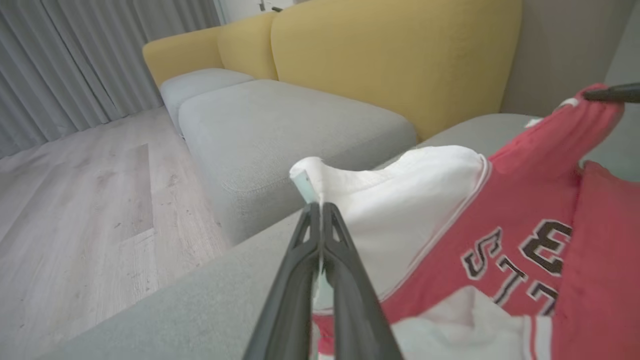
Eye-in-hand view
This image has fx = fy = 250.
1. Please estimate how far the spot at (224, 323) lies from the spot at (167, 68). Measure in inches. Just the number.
106.5
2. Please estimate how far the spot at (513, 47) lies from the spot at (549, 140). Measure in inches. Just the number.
24.8
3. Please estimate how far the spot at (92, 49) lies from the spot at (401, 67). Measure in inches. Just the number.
125.8
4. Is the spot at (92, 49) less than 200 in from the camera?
Yep
